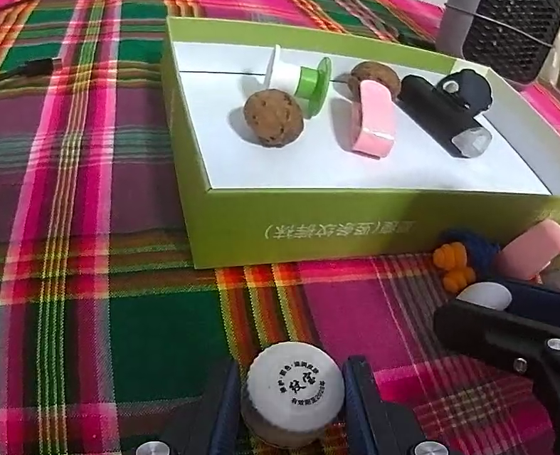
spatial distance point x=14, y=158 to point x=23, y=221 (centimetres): 4
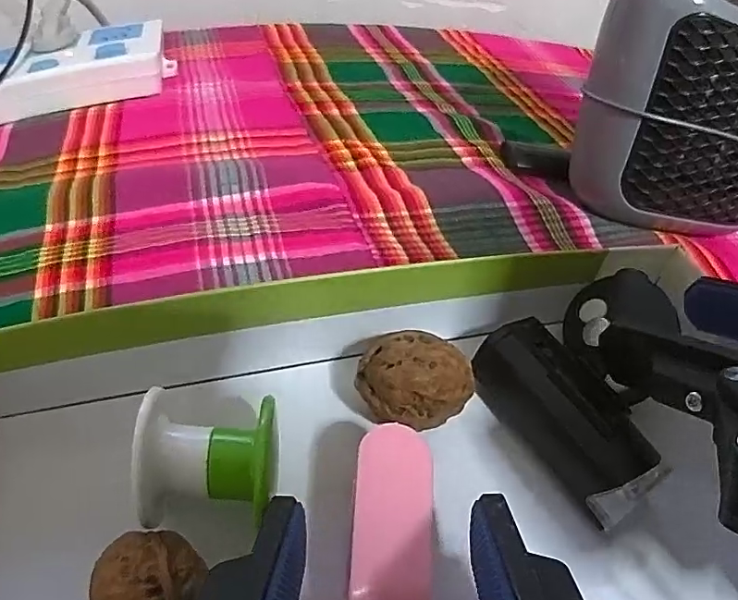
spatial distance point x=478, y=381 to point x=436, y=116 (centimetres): 19
